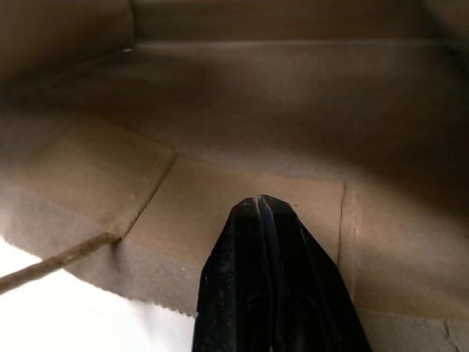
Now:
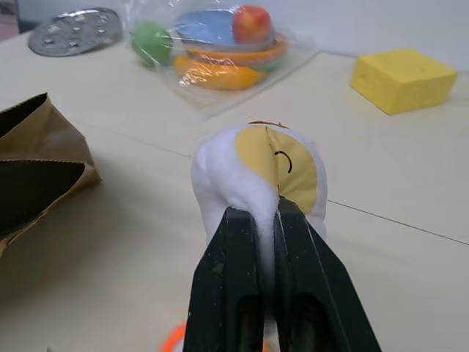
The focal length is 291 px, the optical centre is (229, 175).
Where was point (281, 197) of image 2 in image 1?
on the gripper
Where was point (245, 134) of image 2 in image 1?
out of view
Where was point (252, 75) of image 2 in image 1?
out of view
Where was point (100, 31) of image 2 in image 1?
out of view
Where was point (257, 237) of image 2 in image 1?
on the gripper
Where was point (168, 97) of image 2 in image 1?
out of view
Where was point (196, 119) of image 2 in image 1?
out of view
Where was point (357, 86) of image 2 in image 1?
out of view
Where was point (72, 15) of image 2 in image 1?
out of view
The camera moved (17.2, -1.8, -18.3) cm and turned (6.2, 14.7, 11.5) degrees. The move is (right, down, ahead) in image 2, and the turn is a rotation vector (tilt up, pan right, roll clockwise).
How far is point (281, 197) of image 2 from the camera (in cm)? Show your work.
Match in image 1: it moves with the camera, so can't triangulate
Depth by eye ≈ 8.8 cm
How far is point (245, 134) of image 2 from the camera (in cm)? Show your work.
Match in image 1: out of view, so can't triangulate
Depth by eye ≈ 10.4 cm
